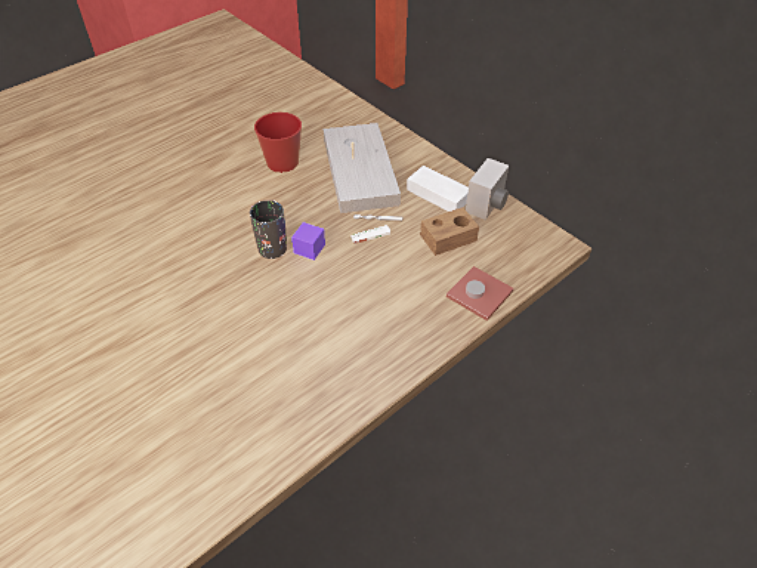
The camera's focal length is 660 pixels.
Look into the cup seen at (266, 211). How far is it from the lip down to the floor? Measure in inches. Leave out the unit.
3.2
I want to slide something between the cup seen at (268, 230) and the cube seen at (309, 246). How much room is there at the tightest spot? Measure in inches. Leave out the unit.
0.5
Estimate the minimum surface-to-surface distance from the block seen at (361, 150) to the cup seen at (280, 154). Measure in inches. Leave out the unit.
2.0
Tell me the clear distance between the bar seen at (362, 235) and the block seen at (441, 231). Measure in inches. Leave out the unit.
2.0
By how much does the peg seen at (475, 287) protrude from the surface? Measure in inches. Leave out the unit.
0.4
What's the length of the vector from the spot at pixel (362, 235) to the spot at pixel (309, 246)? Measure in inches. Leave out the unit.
4.0
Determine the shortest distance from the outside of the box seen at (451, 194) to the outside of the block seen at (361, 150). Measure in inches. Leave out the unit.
0.8
